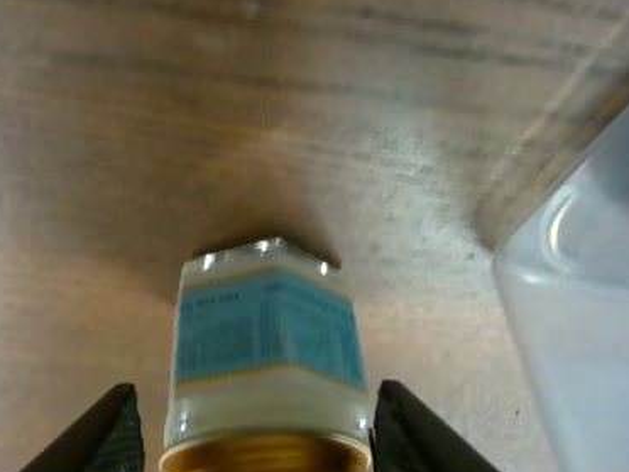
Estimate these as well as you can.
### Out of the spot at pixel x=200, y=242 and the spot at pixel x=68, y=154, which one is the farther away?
the spot at pixel x=200, y=242

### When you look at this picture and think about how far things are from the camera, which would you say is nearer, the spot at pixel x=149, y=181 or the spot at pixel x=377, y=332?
the spot at pixel x=149, y=181

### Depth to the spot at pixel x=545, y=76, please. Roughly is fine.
9 cm

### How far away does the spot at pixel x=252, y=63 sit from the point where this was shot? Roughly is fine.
9 cm

